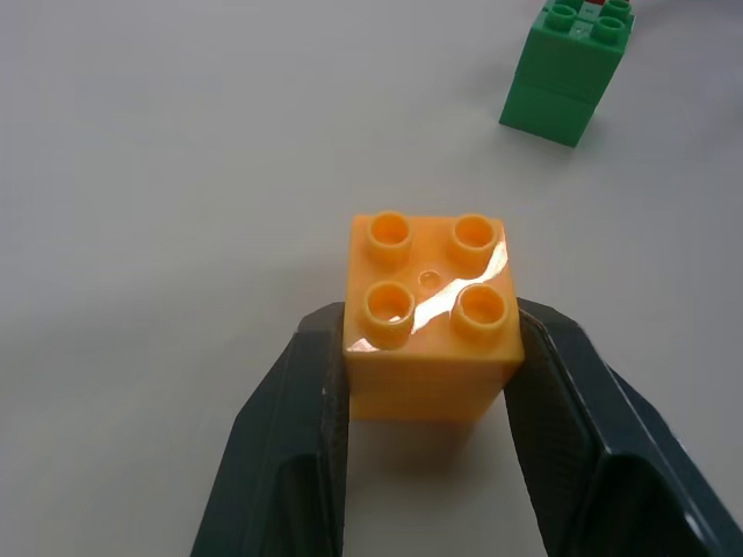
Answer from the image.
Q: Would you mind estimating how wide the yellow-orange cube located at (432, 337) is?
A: About 3 centimeters across.
